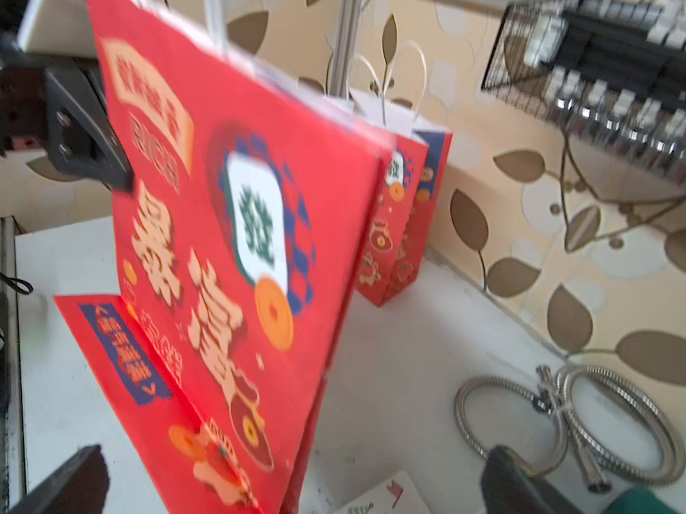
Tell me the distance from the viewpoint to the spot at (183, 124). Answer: I'd estimate 14.7 cm.
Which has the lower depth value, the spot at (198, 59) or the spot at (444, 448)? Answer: Should be the spot at (198, 59).
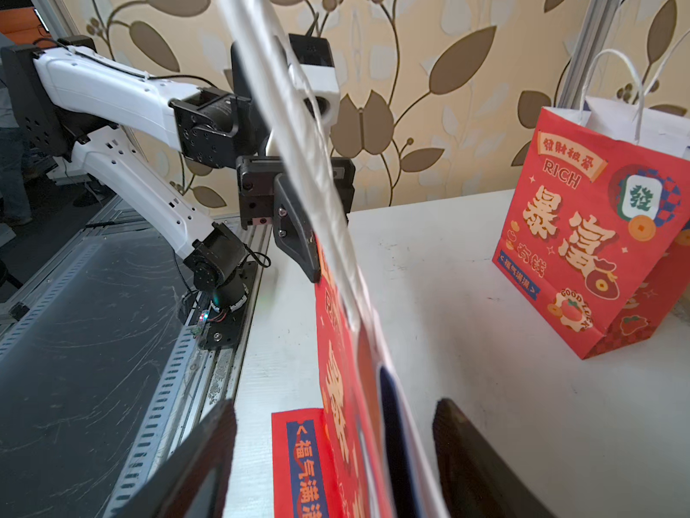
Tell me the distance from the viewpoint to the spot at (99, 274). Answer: I'd estimate 67.9 cm.
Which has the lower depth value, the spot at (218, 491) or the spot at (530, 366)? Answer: Should be the spot at (218, 491).
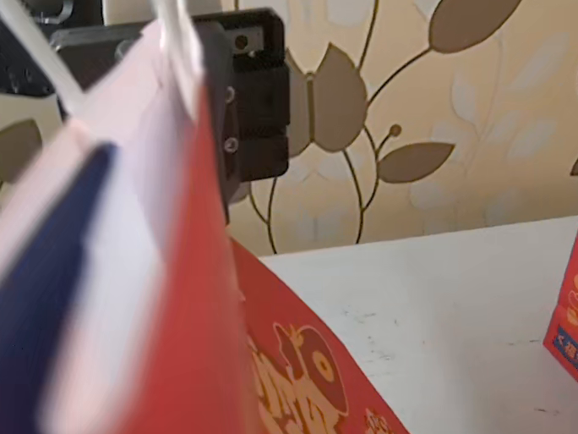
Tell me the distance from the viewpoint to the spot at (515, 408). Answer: I'd estimate 55.9 cm.
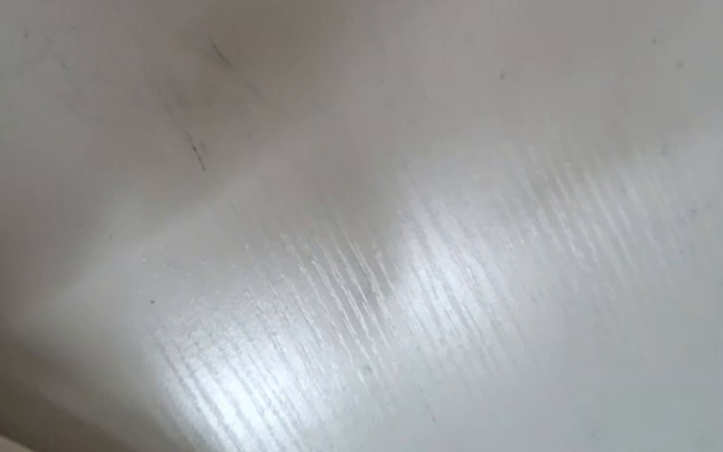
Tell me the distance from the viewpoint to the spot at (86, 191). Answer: I'd estimate 12.8 cm.
